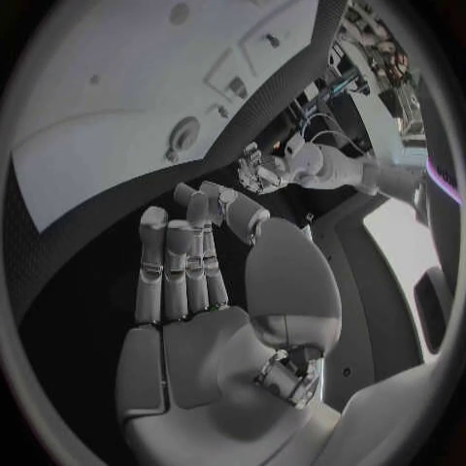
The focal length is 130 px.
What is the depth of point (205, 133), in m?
0.265
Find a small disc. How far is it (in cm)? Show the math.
Pixel: (182, 135)
Endpoints: (171, 148), (198, 121)
Span in the image = sqrt((198 - 171)^2 + (148 - 121)^2) = 38 px
Physical span ≈ 6.0 cm
Depth = focal length * physical span / span in the image = 130 * 6.0 / 38 = 20.5 cm
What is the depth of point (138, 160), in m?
0.162
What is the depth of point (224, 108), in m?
0.209
